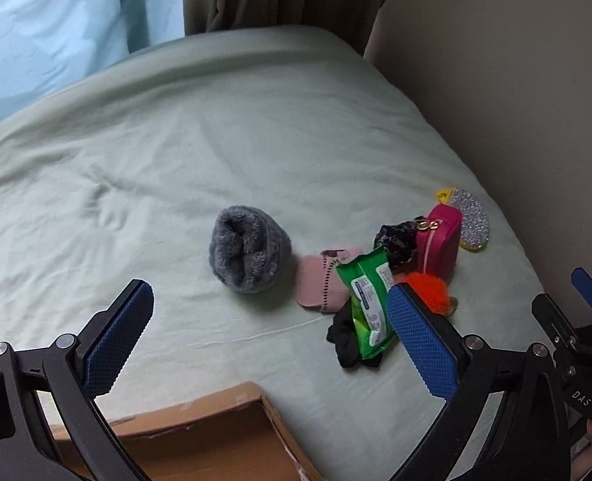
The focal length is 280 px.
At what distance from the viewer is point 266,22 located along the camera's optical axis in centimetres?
50.8

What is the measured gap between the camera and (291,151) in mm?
389

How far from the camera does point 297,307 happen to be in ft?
1.015

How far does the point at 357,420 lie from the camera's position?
26.7 cm

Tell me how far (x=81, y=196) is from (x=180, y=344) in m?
0.244

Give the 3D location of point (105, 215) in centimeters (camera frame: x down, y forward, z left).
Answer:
(-2.6, 29.7, 24.6)

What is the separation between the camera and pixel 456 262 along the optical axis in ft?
1.224

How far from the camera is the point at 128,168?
12.82 inches

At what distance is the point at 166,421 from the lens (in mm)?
163

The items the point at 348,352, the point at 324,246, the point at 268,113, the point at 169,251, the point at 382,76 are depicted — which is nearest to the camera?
the point at 348,352

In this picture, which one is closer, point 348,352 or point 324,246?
point 348,352

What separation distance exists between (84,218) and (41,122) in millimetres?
215

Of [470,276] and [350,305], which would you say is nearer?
[350,305]

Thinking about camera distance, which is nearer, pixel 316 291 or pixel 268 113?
pixel 316 291

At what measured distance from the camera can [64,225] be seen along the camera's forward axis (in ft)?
0.900

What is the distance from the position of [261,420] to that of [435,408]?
0.224 metres

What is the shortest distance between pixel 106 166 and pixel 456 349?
427mm

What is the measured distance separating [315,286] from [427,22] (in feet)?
2.284

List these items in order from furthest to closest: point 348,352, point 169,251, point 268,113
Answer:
point 268,113 → point 169,251 → point 348,352

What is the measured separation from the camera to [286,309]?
0.306 m

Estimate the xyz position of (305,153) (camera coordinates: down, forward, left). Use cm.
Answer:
(-12.8, 39.3, -1.5)

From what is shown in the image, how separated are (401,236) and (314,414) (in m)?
0.231

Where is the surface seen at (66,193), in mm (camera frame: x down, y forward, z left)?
(-55, 289, 326)
